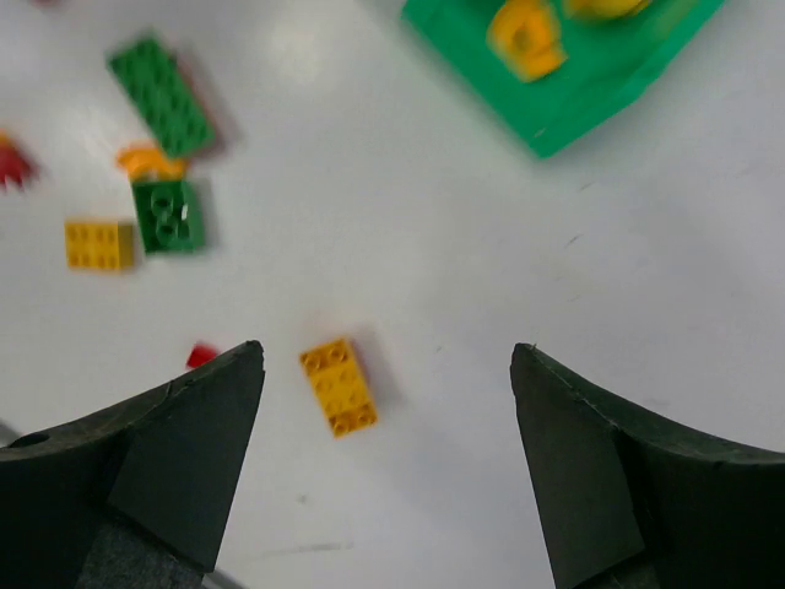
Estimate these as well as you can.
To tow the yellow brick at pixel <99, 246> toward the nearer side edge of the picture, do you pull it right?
no
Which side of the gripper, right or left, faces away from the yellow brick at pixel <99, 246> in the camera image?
right
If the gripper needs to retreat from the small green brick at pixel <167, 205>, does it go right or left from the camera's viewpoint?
right
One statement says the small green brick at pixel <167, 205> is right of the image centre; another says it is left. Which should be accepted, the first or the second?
the second
